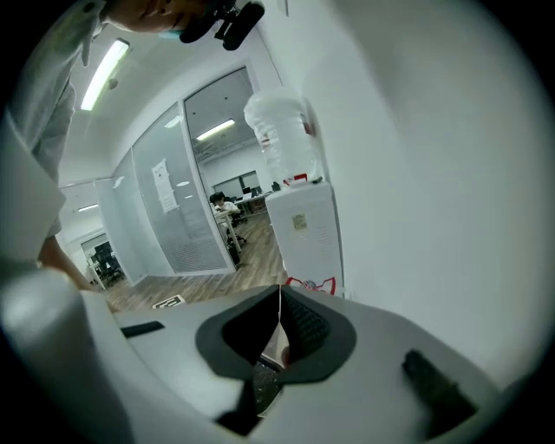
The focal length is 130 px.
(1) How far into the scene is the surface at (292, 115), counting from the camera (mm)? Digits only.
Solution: 451
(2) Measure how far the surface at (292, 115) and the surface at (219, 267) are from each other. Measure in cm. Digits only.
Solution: 183.9
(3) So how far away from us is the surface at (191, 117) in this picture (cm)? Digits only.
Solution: 212.5
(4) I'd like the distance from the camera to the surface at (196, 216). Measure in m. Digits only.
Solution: 1.464
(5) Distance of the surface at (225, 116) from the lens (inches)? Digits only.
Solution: 101.0
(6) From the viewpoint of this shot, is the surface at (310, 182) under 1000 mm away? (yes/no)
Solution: Yes
